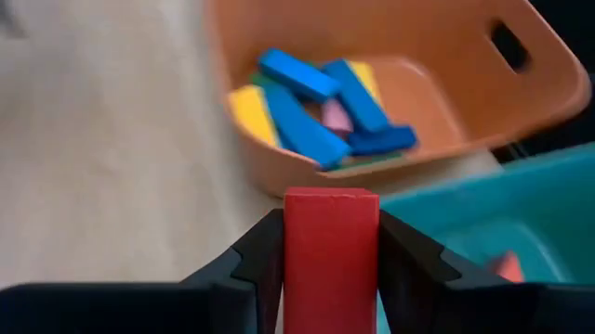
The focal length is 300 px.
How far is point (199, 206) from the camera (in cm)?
26.0
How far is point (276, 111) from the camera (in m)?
0.279
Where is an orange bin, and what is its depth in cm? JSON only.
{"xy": [474, 100], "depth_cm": 31.8}
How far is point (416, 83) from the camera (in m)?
0.360
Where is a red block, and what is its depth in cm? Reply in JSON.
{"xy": [331, 213], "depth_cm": 9.0}
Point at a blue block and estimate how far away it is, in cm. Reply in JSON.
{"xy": [300, 77], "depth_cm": 28.8}
